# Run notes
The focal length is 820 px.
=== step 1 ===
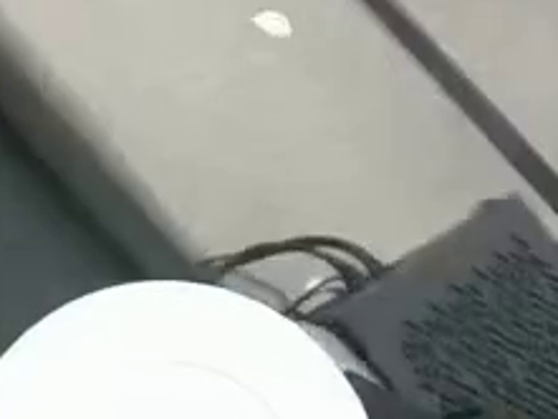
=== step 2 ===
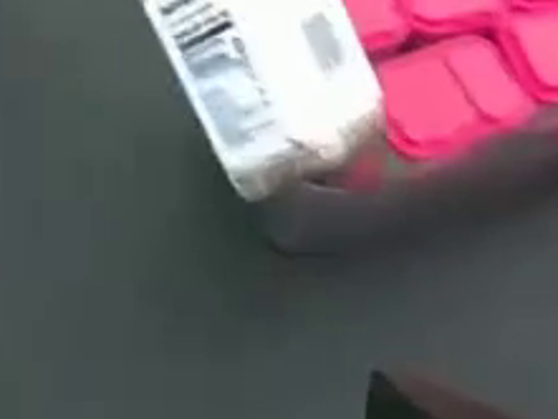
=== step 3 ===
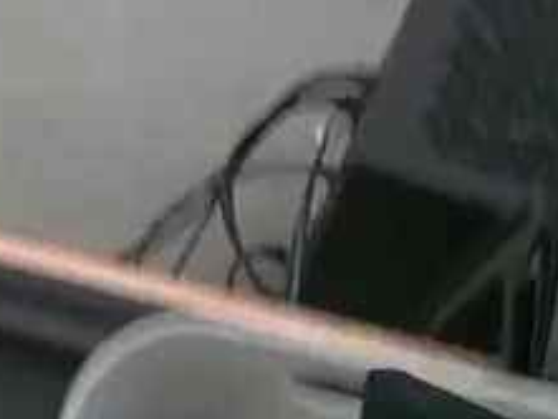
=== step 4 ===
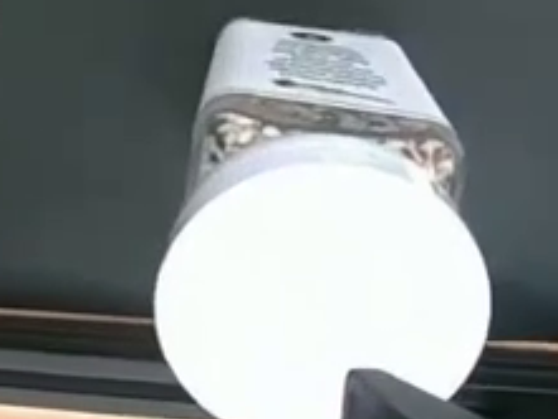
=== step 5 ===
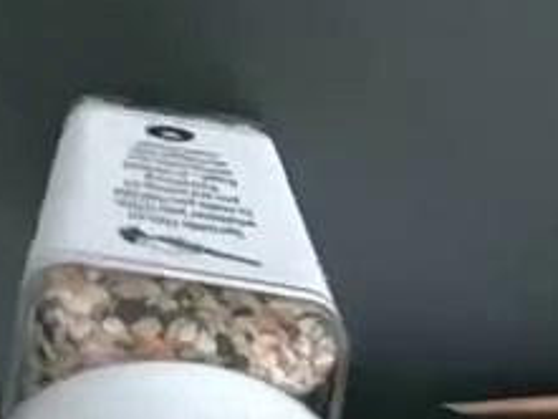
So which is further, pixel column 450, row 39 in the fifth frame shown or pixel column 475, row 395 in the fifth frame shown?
pixel column 475, row 395 in the fifth frame shown
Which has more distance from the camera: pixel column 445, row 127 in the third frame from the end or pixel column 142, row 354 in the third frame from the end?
pixel column 445, row 127 in the third frame from the end
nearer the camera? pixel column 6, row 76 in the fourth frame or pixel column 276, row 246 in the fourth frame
pixel column 276, row 246 in the fourth frame
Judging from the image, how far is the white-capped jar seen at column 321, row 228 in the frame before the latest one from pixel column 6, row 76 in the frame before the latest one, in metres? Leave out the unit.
0.13
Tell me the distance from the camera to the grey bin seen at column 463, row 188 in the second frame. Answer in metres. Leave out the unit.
0.43
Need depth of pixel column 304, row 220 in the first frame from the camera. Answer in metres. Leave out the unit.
1.42
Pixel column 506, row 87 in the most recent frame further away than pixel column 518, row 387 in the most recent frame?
No
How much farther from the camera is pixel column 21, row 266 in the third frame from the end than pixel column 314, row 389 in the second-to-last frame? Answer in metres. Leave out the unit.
0.11
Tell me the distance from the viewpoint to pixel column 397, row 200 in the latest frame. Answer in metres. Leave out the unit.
0.19
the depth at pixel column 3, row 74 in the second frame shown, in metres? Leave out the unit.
0.45
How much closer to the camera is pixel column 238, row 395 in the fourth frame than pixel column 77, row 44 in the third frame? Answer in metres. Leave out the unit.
1.16
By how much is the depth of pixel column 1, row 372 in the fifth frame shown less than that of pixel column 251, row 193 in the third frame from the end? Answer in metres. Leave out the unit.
0.79
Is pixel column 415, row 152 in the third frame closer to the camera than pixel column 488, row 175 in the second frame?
No
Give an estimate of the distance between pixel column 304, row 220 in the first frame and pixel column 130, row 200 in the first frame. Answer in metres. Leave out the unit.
1.10
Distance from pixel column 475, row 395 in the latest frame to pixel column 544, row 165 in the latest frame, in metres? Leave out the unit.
0.06
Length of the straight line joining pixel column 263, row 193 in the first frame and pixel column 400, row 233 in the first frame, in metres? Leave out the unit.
0.26
